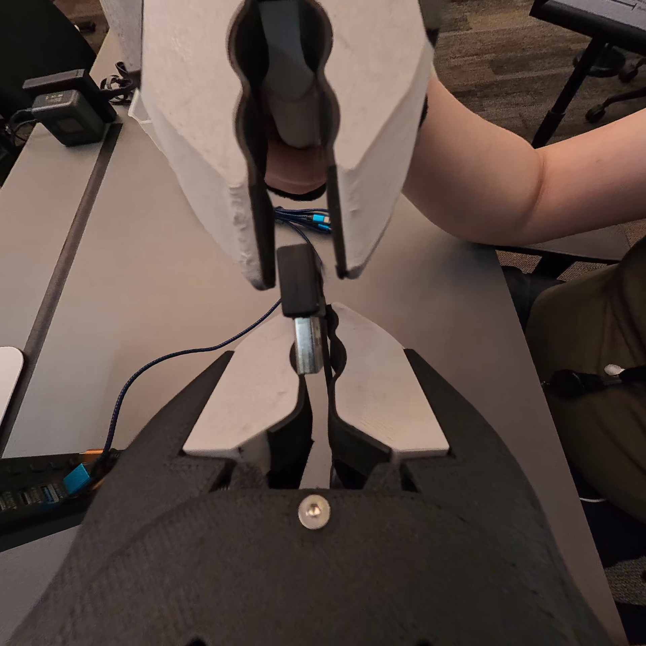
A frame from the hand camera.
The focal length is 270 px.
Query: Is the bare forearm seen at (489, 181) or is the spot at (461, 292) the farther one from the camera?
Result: The spot at (461, 292).
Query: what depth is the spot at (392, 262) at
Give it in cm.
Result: 34.9 cm.
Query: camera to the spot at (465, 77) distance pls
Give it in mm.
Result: 1575 mm.
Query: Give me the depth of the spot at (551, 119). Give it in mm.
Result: 601 mm.
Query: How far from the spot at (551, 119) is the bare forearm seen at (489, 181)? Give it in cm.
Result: 59.6 cm.
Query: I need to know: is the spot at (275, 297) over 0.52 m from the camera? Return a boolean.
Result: False
